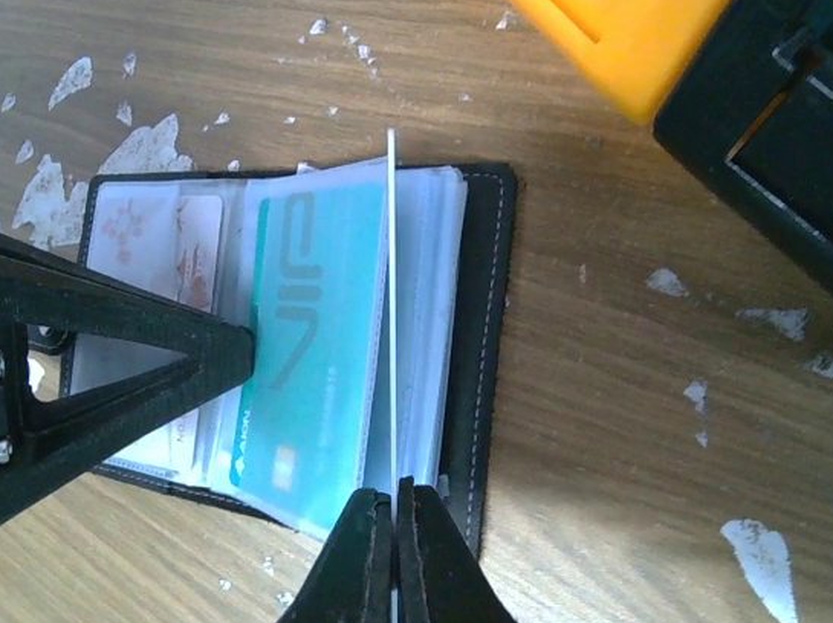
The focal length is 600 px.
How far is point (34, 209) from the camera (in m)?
0.24
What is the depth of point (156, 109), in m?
0.21
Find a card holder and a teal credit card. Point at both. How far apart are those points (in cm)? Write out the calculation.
Card holder: at (492, 187), depth ≈ 15.5 cm
Teal credit card: at (320, 266), depth ≈ 16.1 cm
Offset across the image ≈ 5.0 cm
Depth offset = 16.1 − 15.5 = 0.6 cm
Distance = √(offset across the image² + depth offset²) = √(5.0² + 0.6²) = 5.0 cm
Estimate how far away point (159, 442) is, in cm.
19.1
